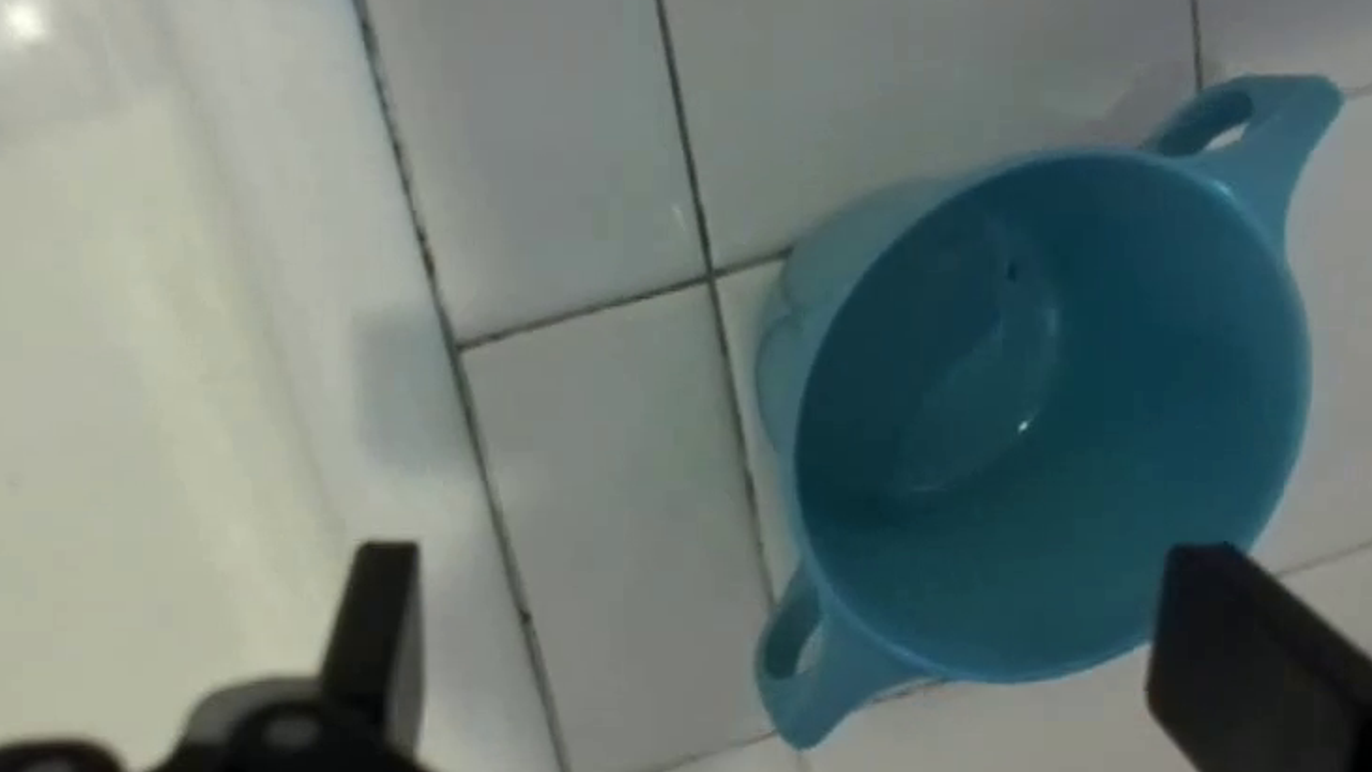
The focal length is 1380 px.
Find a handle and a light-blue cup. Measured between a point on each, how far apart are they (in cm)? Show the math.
Handle: pixel (1279, 109), depth ≈ 23.1 cm
Light-blue cup: pixel (1036, 329), depth ≈ 29.5 cm
Difference in the image plane ≈ 3.6 cm
Depth difference = 29.5 - 23.1 = 6.4 cm
Distance = sqrt(difference in the image plane^2 + depth difference^2) = sqrt(3.6^2 + 6.4^2) = 7.3 cm
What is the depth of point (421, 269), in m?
0.275
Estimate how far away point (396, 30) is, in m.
0.260
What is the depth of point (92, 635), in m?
0.497
